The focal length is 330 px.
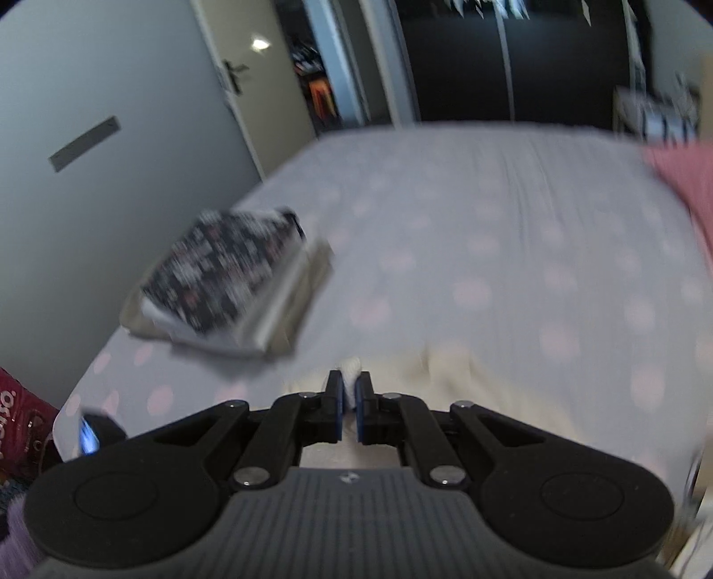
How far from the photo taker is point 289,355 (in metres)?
0.584

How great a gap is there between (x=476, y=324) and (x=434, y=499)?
0.526 meters

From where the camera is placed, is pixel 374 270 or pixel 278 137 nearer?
pixel 374 270

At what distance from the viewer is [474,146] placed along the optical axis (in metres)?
1.082

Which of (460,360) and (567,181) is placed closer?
(460,360)

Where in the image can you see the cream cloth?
(351,370)

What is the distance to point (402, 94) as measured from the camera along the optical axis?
210.6 centimetres

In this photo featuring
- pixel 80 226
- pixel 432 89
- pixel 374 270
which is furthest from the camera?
pixel 432 89

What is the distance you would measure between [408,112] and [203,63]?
59.18 inches

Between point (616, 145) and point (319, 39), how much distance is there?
3401 mm

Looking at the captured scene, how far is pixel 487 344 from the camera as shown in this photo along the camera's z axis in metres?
0.505

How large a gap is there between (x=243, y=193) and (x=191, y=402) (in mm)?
1849

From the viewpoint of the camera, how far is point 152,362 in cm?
67.1

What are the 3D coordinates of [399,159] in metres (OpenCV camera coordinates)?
(0.177, -0.509, 1.123)

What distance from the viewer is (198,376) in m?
0.604

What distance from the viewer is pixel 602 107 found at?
1467 millimetres

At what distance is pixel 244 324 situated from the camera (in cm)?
54.3

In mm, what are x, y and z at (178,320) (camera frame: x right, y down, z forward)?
(-316, 37, 553)
